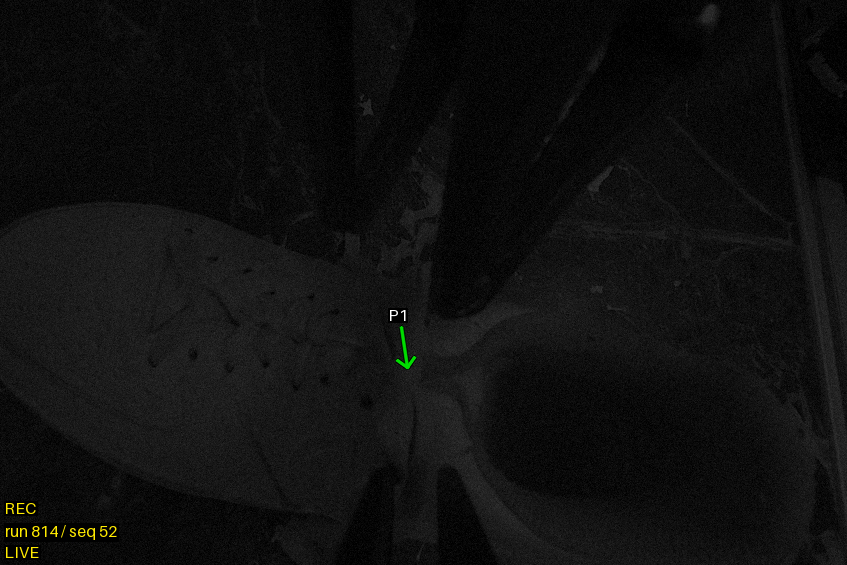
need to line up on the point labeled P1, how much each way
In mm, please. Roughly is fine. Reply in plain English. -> Adjust 1 mm to the left and 20 mm up.
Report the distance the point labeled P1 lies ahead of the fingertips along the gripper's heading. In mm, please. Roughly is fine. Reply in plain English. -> Estimated 18 mm.
